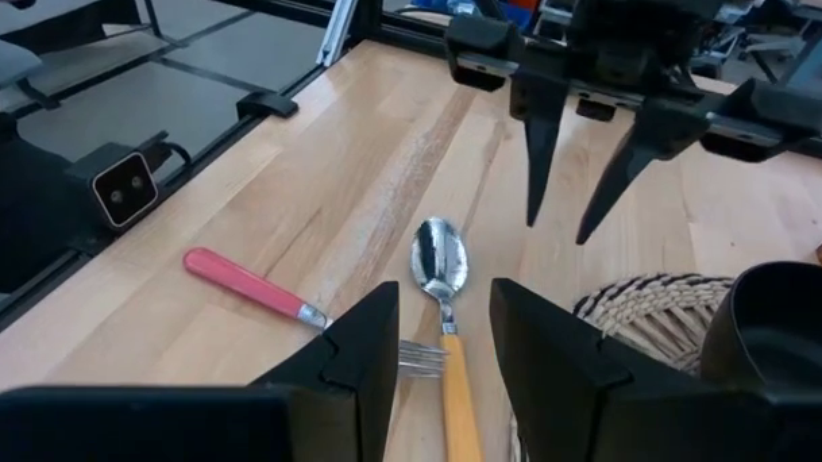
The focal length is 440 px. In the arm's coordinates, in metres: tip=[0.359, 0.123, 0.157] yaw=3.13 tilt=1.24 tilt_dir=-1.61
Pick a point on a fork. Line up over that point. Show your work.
Fork: at (421, 358)
Spot straight below the gripper: below the image
Offset right in the image ≈ 0.015 m
Offset up in the image ≈ 0.082 m
Image right, in the arm's axes = (cos(yaw), sin(yaw)) = (cos(3.13), sin(3.13)) = (-1.000, 0.012)
Image up, in the arm's axes = (-sin(yaw), cos(yaw)) = (-0.012, -1.000)
Move = offset right × image right + offset up × image up = 0.015 × (-1.000, 0.012) + 0.082 × (-0.012, -1.000) = (-0.016, -0.082) m
Target = tip + move = (0.359, 0.123) + (-0.016, -0.082) = (0.343, 0.041) m
Distance to move = √((-0.016)² + (-0.082)²) = 0.084 m
Lined up before the move (within 0.02 m)? 0.084 ≥ 0.02, so no
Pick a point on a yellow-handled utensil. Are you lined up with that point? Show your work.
Yellow-handled utensil: at (440, 258)
Spot straight below the gripper: below the image
Offset right in the image ≈ 0.029 m
Offset up in the image ≈ 0.156 m
Image right, in the arm's axes = (cos(yaw), sin(yaw)) = (cos(3.13), sin(3.13)) = (-1.000, 0.012)
Image up, in the arm's axes = (-sin(yaw), cos(yaw)) = (-0.012, -1.000)
Move = offset right × image right + offset up × image up = 0.029 × (-1.000, 0.012) + 0.156 × (-0.012, -1.000) = (-0.031, -0.156) m
Target = tip + move = (0.359, 0.123) + (-0.031, -0.156) = (0.328, -0.033) m
Distance to move = √((-0.031)² + (-0.156)²) = 0.159 m
Lined up (within 0.02 m)? 0.159 ≥ 0.02, so no
